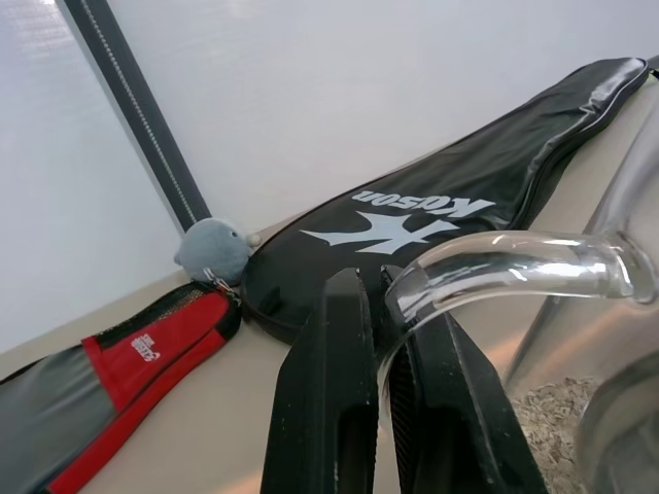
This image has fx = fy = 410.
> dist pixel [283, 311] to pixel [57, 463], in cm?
17.5 cm
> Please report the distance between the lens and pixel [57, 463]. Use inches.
10.1 in
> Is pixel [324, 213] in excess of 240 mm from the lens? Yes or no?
Yes
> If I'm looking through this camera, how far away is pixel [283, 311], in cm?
31.6 cm
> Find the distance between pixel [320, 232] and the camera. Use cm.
41.0 cm
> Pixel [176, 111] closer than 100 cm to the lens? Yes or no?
Yes
